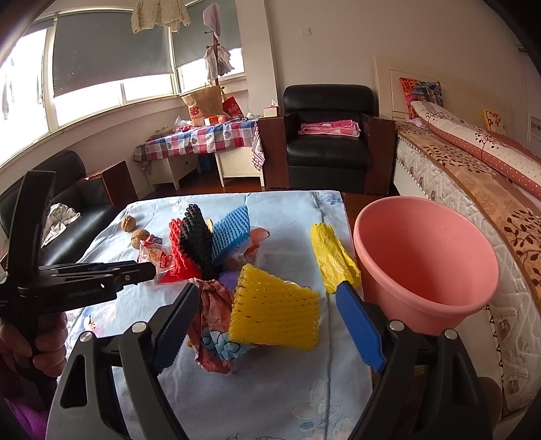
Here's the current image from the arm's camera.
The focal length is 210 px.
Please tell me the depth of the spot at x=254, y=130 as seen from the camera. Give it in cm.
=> 132 cm.
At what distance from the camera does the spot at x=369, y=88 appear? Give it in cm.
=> 135 cm.
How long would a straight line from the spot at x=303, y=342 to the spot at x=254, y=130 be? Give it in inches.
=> 56 in.
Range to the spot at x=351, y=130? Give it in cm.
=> 131 cm.
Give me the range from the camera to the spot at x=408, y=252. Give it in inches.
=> 13 in.
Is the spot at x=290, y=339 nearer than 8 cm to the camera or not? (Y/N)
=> N.
